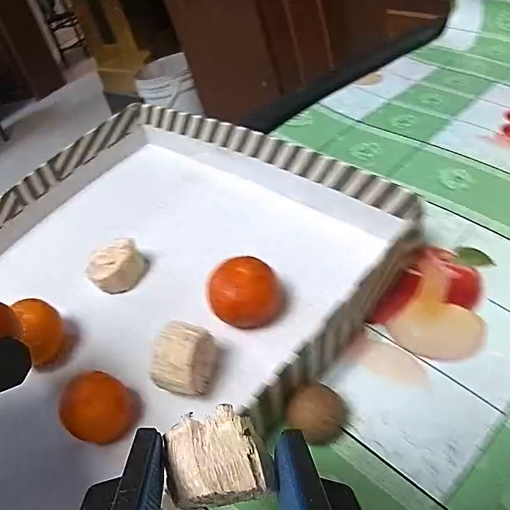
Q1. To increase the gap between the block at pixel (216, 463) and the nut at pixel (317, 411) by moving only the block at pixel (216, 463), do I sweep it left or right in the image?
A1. Left.

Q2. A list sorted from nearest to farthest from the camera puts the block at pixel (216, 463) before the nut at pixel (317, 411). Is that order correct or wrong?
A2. Correct.

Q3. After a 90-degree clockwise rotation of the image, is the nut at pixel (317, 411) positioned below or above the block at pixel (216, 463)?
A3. Below.

